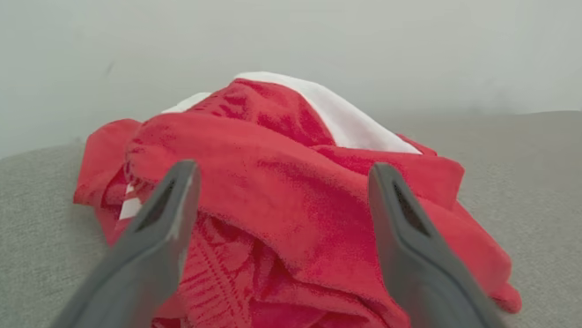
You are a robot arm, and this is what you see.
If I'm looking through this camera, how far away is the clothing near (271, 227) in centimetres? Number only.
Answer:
14.7
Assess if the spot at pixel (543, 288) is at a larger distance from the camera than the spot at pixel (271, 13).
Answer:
no
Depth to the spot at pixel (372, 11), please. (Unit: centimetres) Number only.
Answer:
55.9
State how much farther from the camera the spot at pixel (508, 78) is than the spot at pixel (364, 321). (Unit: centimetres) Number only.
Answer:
62.6
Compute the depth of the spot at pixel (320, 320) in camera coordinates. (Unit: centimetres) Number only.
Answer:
16.8
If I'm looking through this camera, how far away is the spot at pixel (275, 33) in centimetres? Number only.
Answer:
51.7
